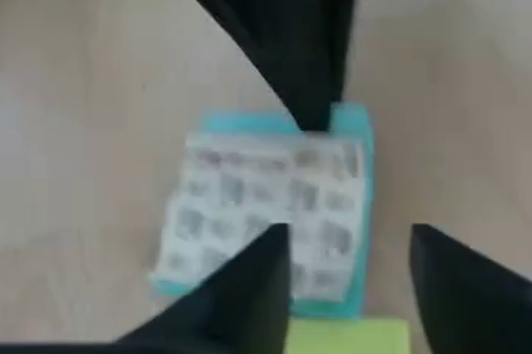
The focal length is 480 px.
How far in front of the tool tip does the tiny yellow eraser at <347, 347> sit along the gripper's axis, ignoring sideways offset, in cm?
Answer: 3.7 cm
